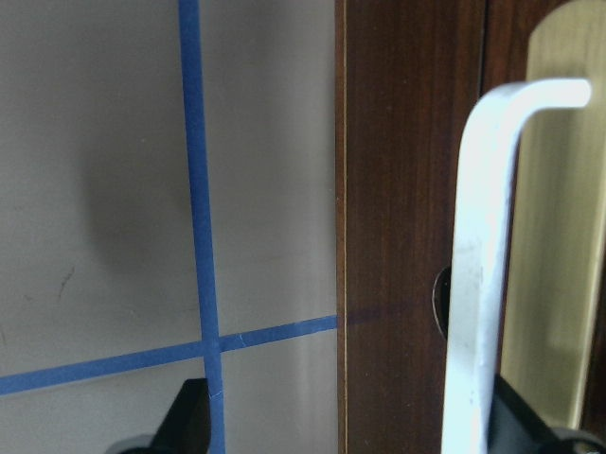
Question: How far from the tips of my gripper is the drawer @ x=398, y=189 in inches?
Answer: 3.8 inches

